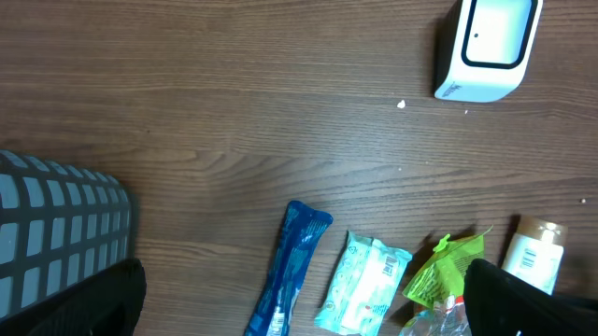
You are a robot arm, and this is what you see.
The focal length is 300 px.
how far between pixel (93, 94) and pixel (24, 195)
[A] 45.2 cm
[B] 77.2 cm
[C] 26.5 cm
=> C
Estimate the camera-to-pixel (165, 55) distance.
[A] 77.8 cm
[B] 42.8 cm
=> B
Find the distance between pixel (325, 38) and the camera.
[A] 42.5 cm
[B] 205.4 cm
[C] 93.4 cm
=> A
